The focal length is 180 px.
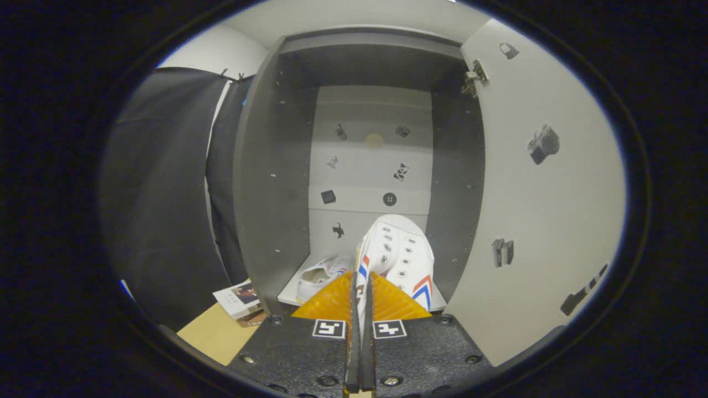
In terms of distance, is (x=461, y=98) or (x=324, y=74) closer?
(x=461, y=98)

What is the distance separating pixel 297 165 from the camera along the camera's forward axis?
1.274ft

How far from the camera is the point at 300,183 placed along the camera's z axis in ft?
1.367

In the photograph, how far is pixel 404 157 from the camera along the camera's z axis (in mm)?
477

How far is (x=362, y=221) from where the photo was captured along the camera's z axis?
1.678 ft

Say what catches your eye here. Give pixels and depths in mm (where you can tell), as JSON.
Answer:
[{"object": "cabinet door", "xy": [545, 210]}, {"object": "booklet", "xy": [239, 299], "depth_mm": 424}, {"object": "white sneaker", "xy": [399, 255]}, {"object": "black cloth wall", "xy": [160, 199]}, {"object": "open shoe cabinet", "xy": [265, 182], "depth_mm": 254}, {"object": "hinge", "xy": [475, 75]}]

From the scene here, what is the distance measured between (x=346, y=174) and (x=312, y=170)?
100 millimetres

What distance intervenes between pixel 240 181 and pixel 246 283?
61.2 cm

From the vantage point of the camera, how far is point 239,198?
0.187 meters

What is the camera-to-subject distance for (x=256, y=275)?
21.4 centimetres

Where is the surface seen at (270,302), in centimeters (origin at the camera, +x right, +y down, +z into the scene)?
(-16.0, 20.9, 24.0)

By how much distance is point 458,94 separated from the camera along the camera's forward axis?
272mm

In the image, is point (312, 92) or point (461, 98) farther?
point (312, 92)

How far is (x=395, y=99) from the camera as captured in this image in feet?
1.461

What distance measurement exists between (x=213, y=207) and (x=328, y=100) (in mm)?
842

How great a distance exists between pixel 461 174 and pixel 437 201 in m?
0.138

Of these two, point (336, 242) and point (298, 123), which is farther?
point (336, 242)

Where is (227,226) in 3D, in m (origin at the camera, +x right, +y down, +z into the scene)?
(-0.694, 0.149, 0.741)
